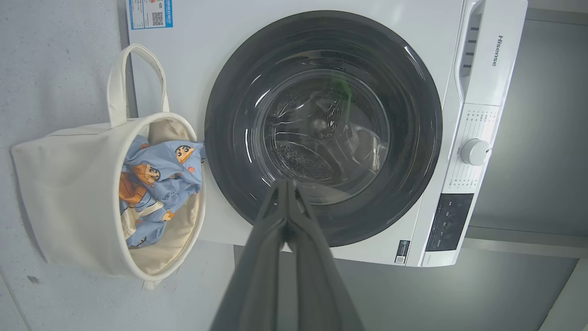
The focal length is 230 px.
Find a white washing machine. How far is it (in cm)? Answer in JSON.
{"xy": [337, 94], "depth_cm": 53.0}
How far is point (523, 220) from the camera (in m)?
1.196
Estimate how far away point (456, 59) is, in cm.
46.2
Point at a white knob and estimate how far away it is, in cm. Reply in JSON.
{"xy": [476, 151], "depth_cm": 52.8}
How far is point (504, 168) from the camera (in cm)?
115.3
